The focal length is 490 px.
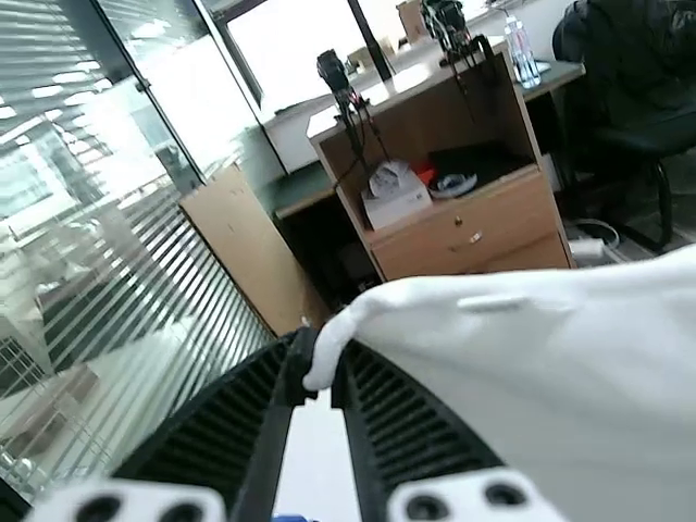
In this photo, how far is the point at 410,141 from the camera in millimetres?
1615

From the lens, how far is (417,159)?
5.382 feet

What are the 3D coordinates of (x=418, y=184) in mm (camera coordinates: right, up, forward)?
(206, 225, 1437)

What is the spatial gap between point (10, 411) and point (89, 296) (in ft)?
0.819

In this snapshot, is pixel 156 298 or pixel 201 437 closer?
pixel 201 437

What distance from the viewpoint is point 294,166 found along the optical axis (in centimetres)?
239.1

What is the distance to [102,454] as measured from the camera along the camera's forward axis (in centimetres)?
75.2

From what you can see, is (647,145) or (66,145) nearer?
(66,145)

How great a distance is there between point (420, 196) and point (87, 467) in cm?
105.5

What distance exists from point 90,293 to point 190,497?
89.0cm

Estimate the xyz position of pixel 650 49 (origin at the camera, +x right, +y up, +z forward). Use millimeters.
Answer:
(1041, 728, 1687)

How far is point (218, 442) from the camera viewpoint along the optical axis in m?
0.088

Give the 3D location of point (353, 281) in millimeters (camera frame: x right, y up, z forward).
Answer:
(26, -86, 2133)

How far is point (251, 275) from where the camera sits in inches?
56.56

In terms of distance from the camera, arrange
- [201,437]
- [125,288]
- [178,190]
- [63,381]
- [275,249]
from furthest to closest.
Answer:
[275,249] → [178,190] → [125,288] → [63,381] → [201,437]

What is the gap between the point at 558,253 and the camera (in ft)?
4.733

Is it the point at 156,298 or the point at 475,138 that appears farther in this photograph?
the point at 475,138

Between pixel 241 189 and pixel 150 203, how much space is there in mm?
501

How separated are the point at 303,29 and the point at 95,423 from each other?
1.996 m

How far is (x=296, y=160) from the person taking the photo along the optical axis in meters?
2.379

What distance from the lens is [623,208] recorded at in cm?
197.9

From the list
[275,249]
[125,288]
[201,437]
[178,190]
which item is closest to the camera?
[201,437]

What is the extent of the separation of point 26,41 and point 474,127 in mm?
1216
